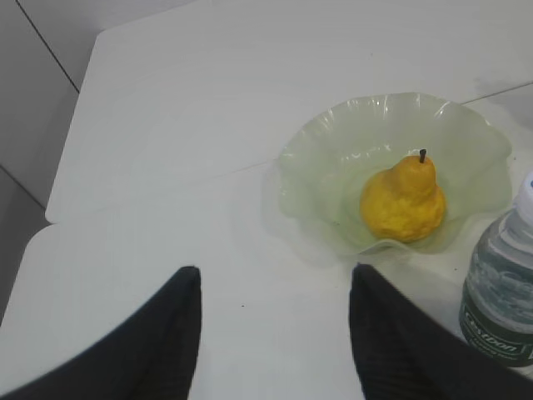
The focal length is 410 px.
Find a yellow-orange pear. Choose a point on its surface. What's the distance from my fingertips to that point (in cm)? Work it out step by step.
Where the fingertips would meet: at (274, 294), depth: about 12.0 cm
Yellow-orange pear: at (404, 202), depth: about 35.0 cm
Forward = object depth - fingertip depth = 35.0 - 12.0 = 23.0 cm
Right of the fingertips: about 11.5 cm
Down from the fingertips: about -1.8 cm
Total distance = sqrt(forward^2 + right^2 + down^2) = sqrt(23.0^2 + 11.5^2 + (-1.8)^2) = 25.8 cm
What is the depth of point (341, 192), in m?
0.451
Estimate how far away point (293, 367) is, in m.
0.338
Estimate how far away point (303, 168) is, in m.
0.445
